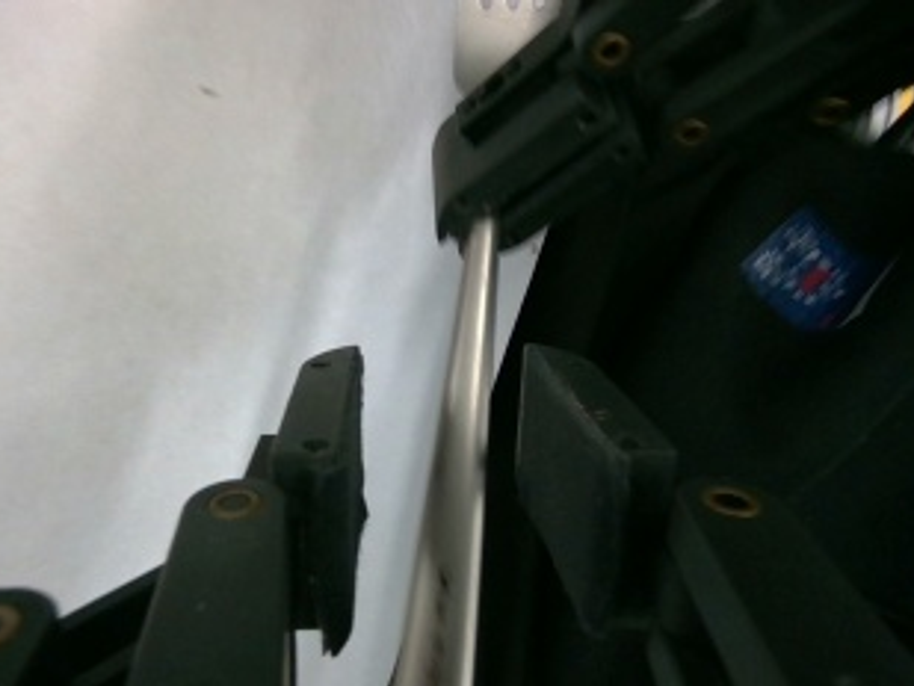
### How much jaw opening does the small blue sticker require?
about 3.7 cm

